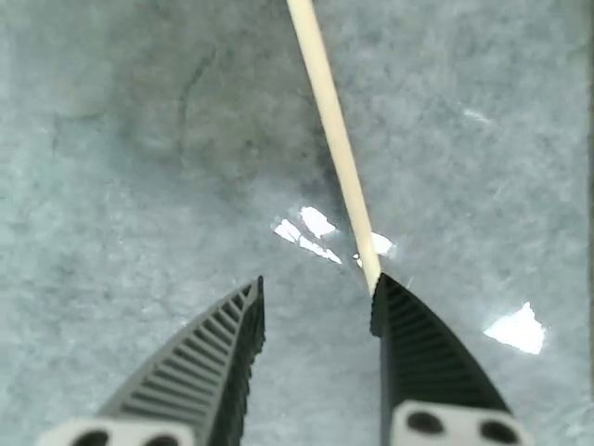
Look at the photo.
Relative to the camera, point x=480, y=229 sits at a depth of 151 mm.
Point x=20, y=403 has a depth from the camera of 179 mm.
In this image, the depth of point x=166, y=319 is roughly 161 mm.
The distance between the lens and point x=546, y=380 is 193 mm.
